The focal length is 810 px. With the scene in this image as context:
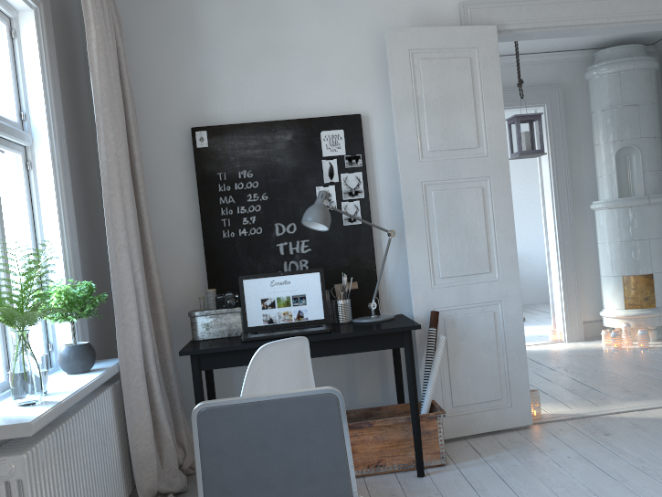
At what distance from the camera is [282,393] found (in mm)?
2251

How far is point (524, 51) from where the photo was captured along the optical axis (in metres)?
7.60

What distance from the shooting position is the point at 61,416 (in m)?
3.11

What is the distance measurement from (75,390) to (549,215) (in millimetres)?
5862

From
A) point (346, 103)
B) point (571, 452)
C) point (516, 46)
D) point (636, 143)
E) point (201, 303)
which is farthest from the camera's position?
point (636, 143)

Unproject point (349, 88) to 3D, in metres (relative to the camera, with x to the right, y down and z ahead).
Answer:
(0.11, -0.92, 4.67)

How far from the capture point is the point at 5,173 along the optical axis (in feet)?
11.3

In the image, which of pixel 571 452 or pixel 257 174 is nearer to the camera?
pixel 571 452

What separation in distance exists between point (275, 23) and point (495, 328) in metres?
2.14

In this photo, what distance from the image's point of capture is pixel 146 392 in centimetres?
385

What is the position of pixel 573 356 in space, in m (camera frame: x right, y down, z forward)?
(2.12, 0.94, 6.93)

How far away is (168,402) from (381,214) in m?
1.57

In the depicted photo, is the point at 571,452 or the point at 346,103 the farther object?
the point at 346,103

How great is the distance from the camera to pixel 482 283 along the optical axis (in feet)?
15.1

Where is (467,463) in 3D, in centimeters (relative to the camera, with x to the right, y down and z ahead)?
(70, 111, 409)

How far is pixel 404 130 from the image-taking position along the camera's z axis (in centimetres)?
452

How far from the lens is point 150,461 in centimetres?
387

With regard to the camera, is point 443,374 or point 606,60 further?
point 606,60

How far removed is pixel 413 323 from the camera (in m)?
3.99

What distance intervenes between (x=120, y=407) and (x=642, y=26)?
12.1ft

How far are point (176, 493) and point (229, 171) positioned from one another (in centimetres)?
175

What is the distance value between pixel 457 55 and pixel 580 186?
12.1ft

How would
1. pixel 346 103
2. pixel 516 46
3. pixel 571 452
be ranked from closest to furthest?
pixel 571 452 < pixel 346 103 < pixel 516 46
